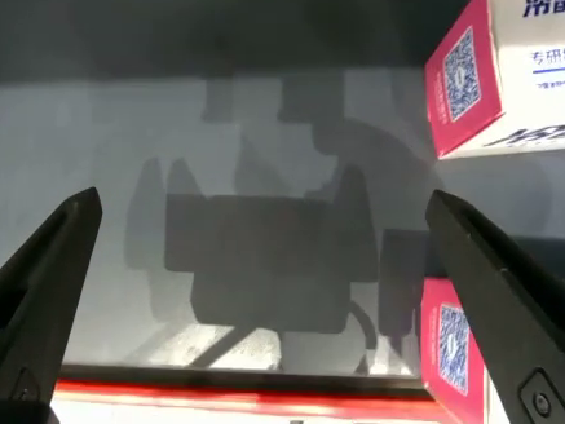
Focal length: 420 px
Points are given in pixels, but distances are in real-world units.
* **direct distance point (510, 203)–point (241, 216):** 11.5 cm
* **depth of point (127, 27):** 20.1 cm
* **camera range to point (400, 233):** 18.8 cm
